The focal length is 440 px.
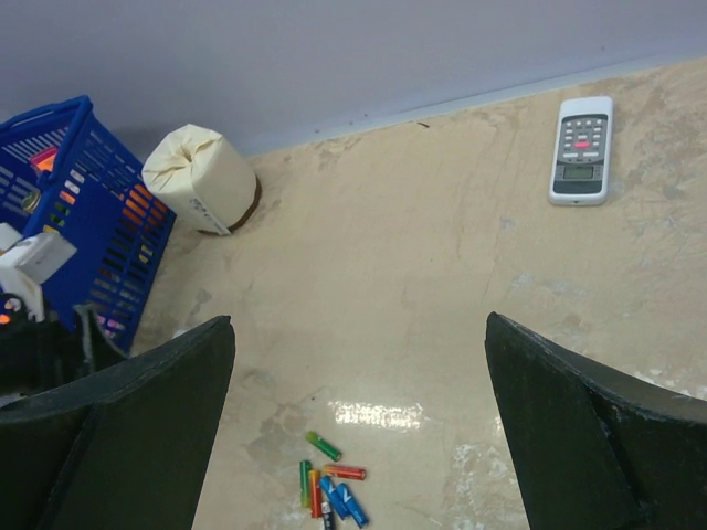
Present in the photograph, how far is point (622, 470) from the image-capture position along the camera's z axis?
0.07m

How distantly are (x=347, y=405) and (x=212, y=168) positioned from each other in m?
0.34

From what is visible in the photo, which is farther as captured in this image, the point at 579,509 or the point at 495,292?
the point at 495,292

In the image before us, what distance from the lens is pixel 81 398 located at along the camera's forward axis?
3.05 inches

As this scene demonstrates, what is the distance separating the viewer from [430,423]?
1.360 feet

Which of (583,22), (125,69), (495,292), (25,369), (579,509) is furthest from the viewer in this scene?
(125,69)

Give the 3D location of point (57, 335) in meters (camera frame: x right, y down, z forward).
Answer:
(-0.266, 0.055, 0.376)

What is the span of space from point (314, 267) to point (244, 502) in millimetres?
276

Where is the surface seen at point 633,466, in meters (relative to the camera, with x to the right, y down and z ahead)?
(0.043, 0.031, 0.067)

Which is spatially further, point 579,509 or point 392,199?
point 392,199

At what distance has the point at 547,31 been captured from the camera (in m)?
0.49

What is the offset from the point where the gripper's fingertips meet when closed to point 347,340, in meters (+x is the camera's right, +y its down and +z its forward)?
(-0.015, 0.060, 0.340)

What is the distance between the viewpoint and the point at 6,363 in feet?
1.13

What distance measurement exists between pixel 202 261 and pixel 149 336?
0.431 feet

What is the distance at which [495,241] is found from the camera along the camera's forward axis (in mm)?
466

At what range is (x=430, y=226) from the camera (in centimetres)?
50.8

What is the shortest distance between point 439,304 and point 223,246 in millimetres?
343

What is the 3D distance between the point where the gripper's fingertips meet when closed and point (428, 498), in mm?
309

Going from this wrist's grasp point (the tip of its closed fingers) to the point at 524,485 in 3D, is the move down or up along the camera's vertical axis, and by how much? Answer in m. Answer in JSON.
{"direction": "down", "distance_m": 0.038}

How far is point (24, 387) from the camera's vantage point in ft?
1.17

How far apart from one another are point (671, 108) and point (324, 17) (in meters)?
0.39

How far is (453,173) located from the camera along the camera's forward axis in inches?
20.67

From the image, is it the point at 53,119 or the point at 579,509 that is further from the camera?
the point at 53,119

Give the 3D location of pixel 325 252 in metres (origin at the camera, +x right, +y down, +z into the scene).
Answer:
(-0.047, -0.025, 0.556)

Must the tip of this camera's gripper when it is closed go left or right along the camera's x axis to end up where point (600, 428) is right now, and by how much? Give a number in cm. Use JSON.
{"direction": "right", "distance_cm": 4.4}

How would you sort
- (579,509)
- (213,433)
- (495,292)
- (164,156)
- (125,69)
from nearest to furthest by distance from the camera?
(579,509) → (213,433) → (495,292) → (164,156) → (125,69)

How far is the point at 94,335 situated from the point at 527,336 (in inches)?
14.70
